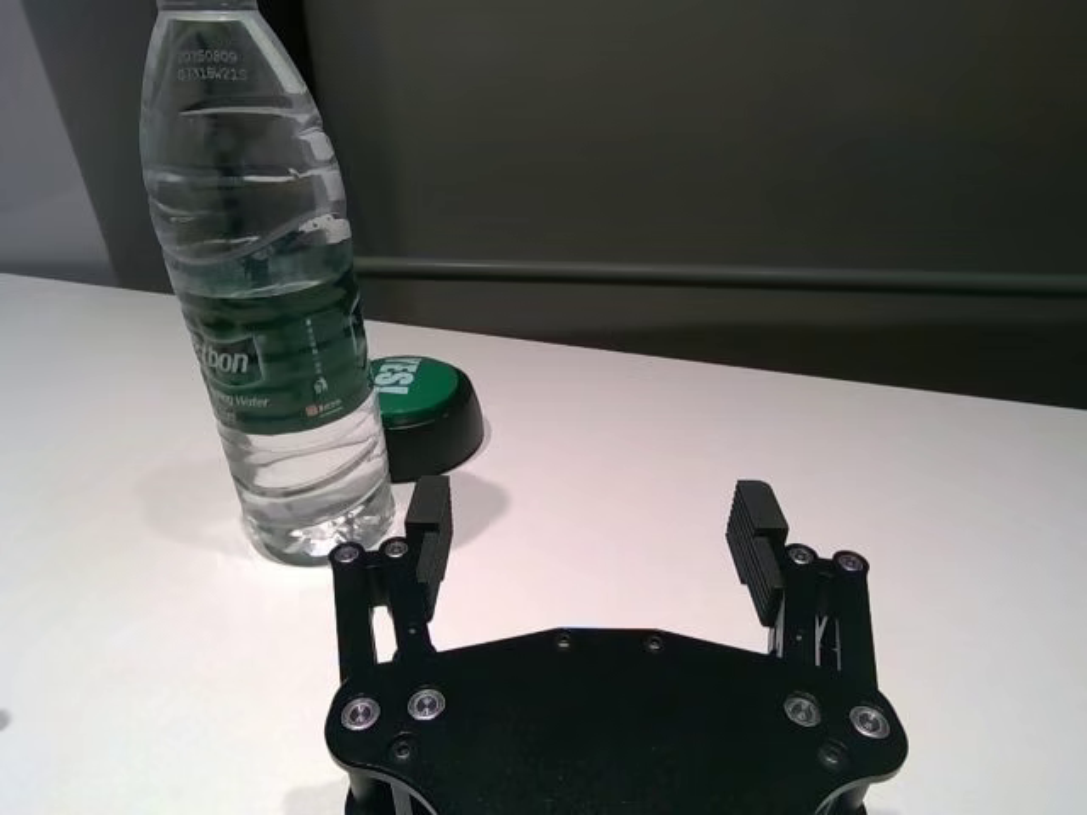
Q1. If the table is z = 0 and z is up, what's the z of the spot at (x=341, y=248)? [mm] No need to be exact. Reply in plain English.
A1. Its height is 126 mm.

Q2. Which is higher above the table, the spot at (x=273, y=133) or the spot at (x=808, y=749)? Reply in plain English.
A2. The spot at (x=273, y=133) is higher.

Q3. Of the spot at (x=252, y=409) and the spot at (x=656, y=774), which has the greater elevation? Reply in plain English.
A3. It's the spot at (x=656, y=774).

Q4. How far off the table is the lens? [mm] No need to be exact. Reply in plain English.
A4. It's 192 mm up.

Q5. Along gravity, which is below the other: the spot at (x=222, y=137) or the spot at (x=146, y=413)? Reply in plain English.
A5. The spot at (x=146, y=413) is lower.

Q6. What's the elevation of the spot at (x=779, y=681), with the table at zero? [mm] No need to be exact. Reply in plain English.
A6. Its height is 103 mm.

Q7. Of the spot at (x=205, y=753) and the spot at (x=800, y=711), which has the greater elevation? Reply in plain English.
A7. The spot at (x=800, y=711) is higher.

